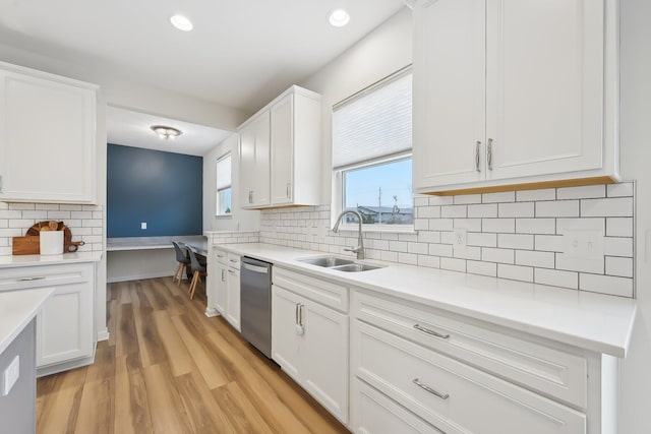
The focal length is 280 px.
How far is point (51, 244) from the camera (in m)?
2.391
